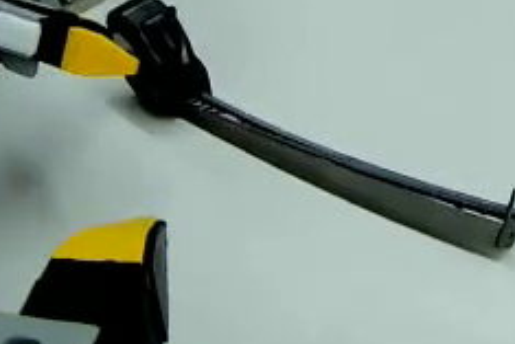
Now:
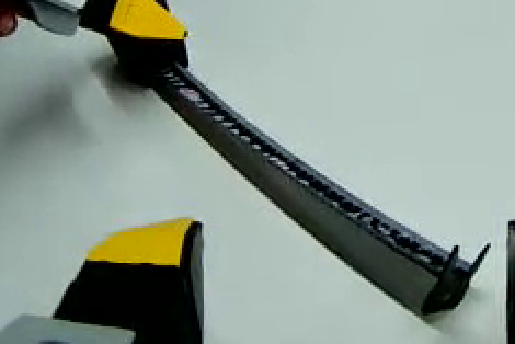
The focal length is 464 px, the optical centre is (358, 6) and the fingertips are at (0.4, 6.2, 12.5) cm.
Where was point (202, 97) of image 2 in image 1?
[240, 119]
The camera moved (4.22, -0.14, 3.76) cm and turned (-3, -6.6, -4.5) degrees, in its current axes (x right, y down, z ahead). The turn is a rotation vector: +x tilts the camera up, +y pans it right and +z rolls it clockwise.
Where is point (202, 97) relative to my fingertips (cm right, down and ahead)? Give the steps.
Same point in image 1: (240, 119)
Lens distortion: small
With the camera's turn undone = (240, 119) rotated by (3, 6.6, 4.5) degrees = (289, 84)
Parallax in x = 289 − 202 = 87 px
Pixels from centre = 289 − 358 = -69 px
Depth = (focal length × move right − pixels from centre × move ahead) ÷ parallax = (464 × 4.22 − (-69) × 3.76) ÷ 87 = (1958.08 − (-259.44)) ÷ 87 = 2217.52 ÷ 87 = 25.5 cm
Right of the camera ≈ -9.1 cm
Down from the camera ≈ 5.3 cm
From the fingertips = (right, down, depth) − fingertips = (-9.1, 5.3, 25.5) − (0.4, 6.2, 12.5) = (-9.5, -0.9, 13.0) cm
If I closed now, would that point be between the fingertips? no
